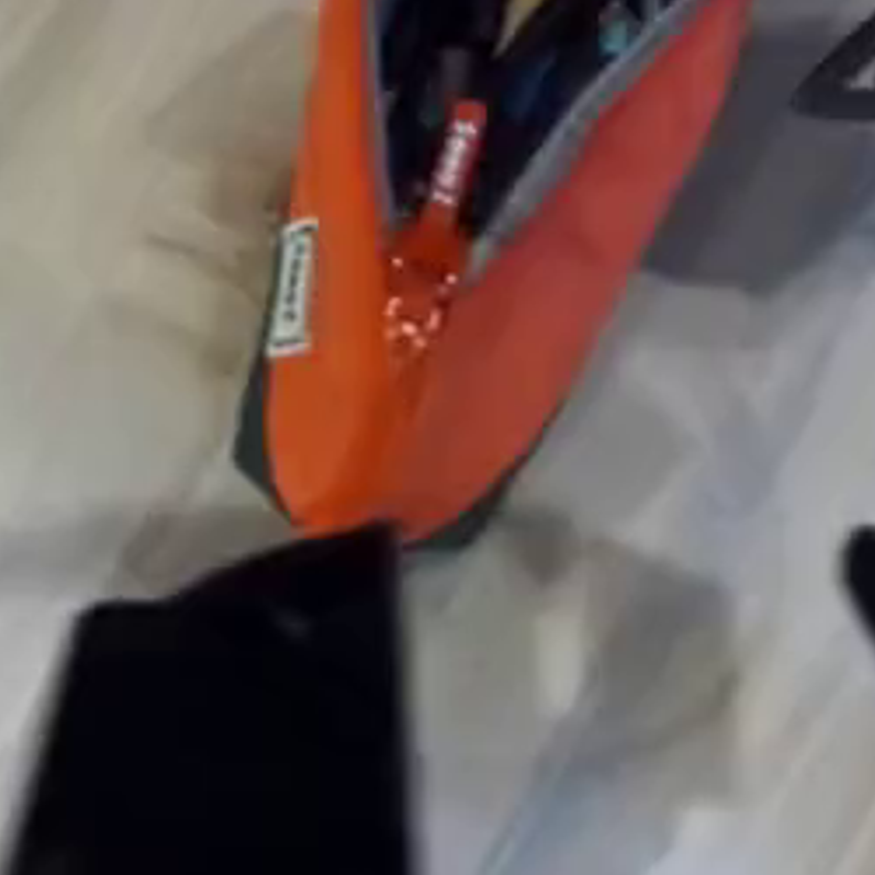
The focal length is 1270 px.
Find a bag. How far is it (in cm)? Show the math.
Location: (495, 197)
Edges: (309, 100), (667, 208)
Span in pixels = √((667 - 309)² + (208 - 100)²) = 374 px
Physical span ≈ 9.7 cm
Depth = focal length · physical span / span in pixels = 1270 · 9.7 / 374 = 32.9 cm
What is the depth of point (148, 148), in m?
0.39
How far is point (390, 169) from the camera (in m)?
0.31
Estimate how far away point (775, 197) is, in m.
0.40
